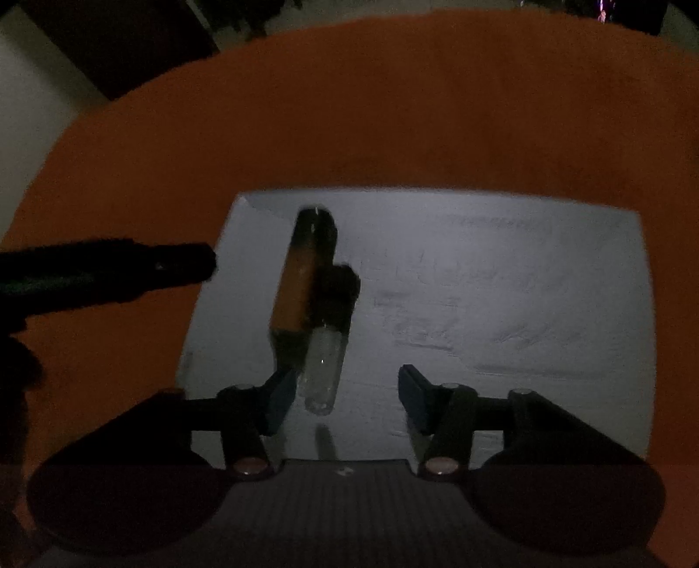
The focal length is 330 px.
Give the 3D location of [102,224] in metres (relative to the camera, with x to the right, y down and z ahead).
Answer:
(-0.414, -0.118, 0.426)

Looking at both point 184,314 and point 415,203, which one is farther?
point 184,314

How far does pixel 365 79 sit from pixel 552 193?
0.879ft

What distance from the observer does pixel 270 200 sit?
0.285 m

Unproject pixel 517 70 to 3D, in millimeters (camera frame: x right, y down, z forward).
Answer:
(207, -276, 293)

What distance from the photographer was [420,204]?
0.238 meters

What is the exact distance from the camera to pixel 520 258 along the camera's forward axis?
0.657 feet

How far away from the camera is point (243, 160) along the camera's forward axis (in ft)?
1.171

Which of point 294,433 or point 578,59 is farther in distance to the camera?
point 578,59

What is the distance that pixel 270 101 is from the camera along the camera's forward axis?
1.270ft

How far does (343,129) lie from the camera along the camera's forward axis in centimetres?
32.8

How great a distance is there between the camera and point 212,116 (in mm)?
419

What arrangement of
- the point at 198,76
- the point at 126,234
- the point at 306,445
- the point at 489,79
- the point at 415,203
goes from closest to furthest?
the point at 306,445, the point at 415,203, the point at 489,79, the point at 126,234, the point at 198,76

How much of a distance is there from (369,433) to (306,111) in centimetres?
36.0

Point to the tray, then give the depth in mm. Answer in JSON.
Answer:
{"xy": [502, 284], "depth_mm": 199}

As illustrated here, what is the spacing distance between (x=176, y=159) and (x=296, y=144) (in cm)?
21.1

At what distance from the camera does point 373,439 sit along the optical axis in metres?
0.189

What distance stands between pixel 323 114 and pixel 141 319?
0.322m
